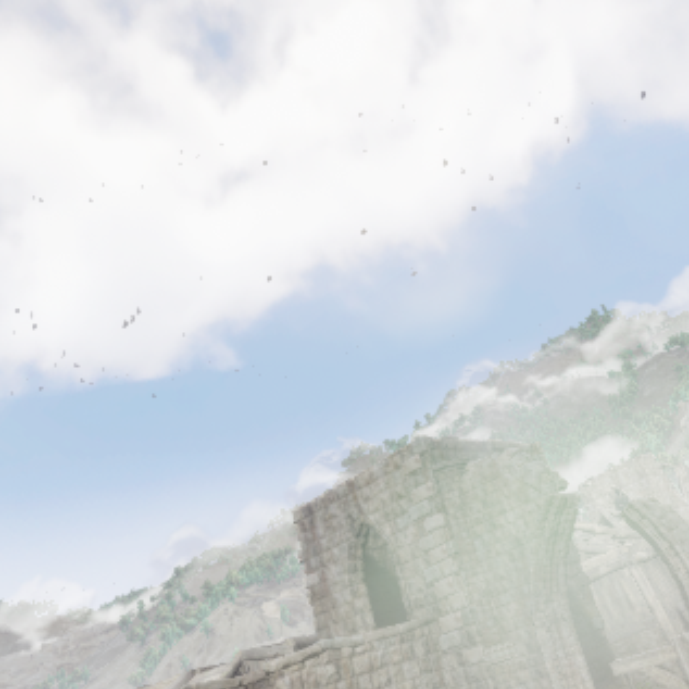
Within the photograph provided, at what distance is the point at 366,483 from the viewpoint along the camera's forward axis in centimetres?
2061

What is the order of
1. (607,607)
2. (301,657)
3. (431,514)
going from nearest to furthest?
(301,657), (431,514), (607,607)

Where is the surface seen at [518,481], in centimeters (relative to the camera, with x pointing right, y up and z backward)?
(447, -351, -1715)

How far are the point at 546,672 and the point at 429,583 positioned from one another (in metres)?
3.78

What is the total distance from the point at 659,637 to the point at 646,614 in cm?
96

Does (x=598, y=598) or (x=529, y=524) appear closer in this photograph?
(x=529, y=524)

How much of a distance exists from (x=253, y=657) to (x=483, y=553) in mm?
13084

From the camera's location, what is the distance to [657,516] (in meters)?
14.3

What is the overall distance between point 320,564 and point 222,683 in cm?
501

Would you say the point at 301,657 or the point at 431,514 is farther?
the point at 431,514

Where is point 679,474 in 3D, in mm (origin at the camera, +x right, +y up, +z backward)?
(27850, -10960, -53785)

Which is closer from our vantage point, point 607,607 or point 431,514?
point 431,514

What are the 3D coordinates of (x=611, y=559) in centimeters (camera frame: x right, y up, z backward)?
(1098, -887, -2695)

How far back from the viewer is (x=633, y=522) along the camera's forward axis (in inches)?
579

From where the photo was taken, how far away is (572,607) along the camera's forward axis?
1981 centimetres

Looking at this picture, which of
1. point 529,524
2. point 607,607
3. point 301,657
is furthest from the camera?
point 607,607

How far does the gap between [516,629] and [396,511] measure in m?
4.62

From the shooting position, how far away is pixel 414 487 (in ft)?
62.8

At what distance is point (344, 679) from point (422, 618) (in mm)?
2971

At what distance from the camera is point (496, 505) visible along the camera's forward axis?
1752 cm

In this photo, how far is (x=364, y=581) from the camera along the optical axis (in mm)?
20453

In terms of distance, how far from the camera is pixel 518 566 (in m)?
16.8

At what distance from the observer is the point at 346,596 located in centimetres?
2058
